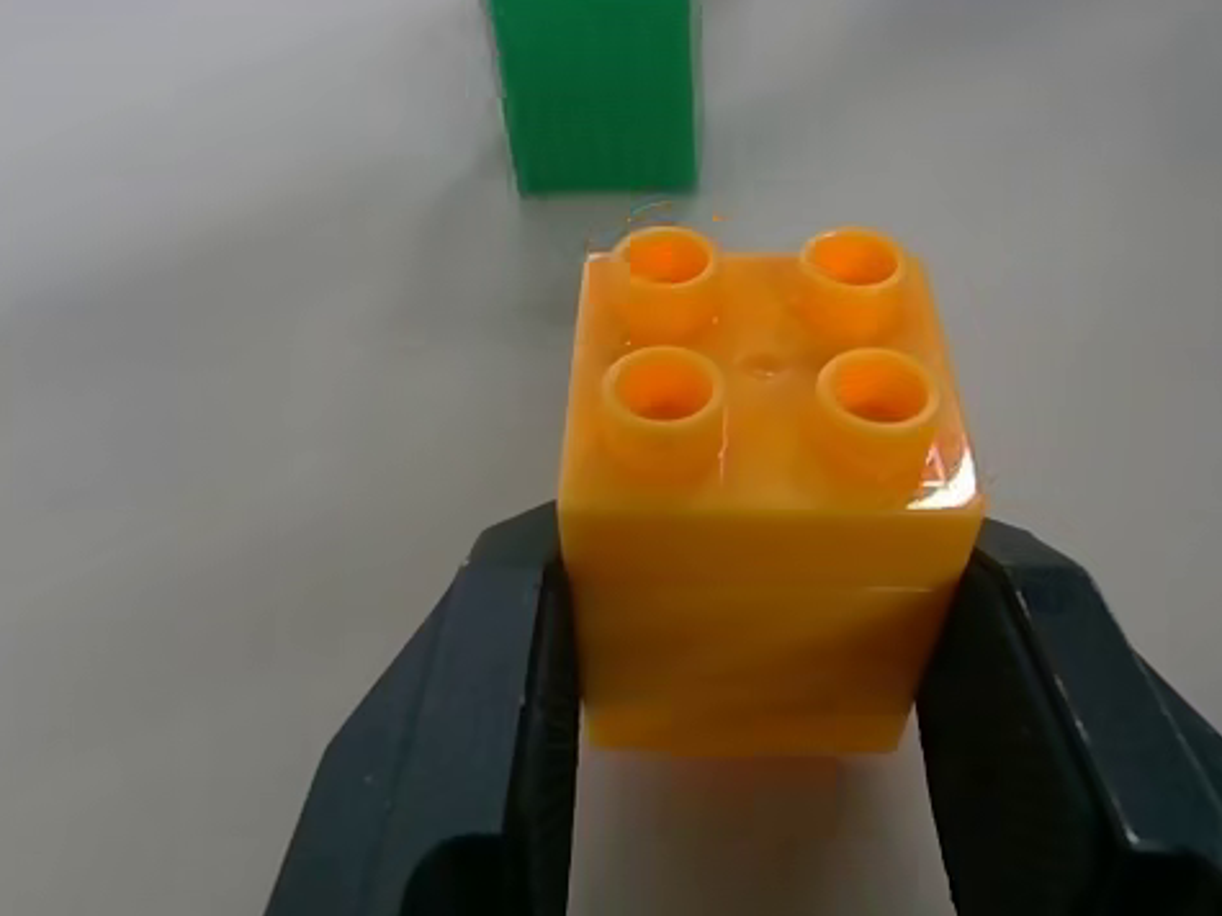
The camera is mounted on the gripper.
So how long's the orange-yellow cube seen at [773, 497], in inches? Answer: about 1.9 in
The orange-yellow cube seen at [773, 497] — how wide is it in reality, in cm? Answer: about 3.2 cm
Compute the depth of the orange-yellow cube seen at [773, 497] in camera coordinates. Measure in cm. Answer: about 7.6 cm
